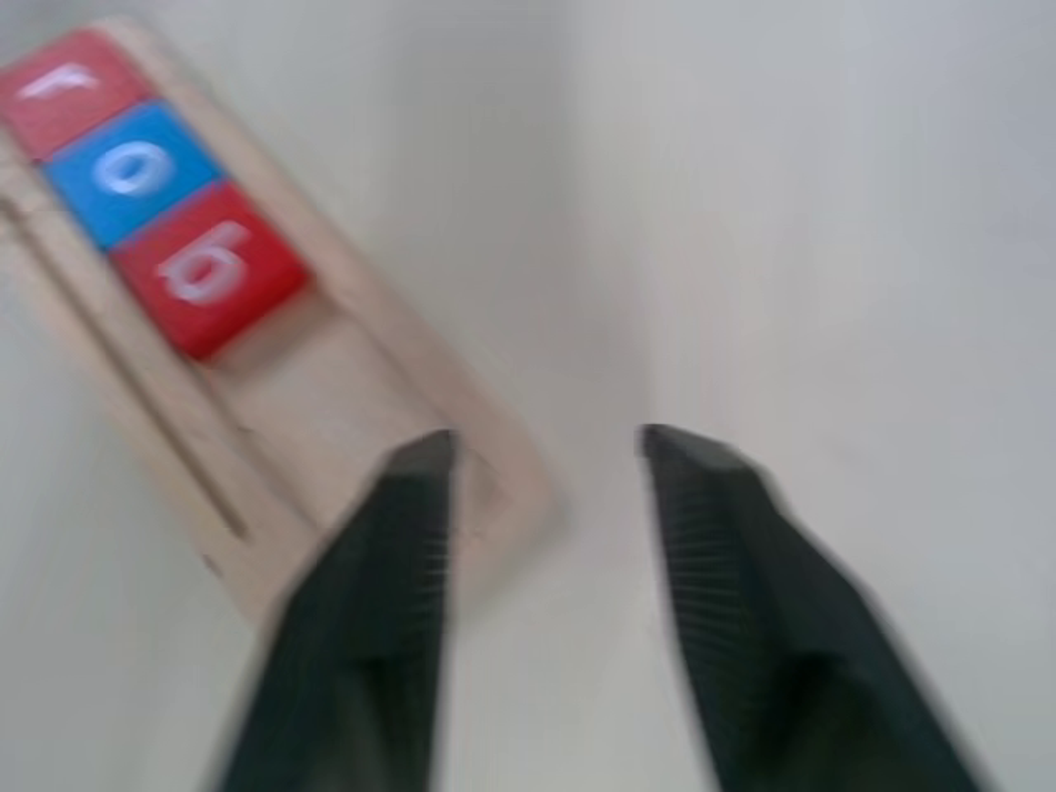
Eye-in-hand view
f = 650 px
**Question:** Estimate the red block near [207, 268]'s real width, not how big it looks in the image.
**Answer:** 3.1 cm

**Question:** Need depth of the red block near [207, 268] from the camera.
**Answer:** 13.7 cm

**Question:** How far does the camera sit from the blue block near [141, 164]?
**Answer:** 14.6 cm

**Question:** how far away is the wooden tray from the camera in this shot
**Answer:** 13.1 cm

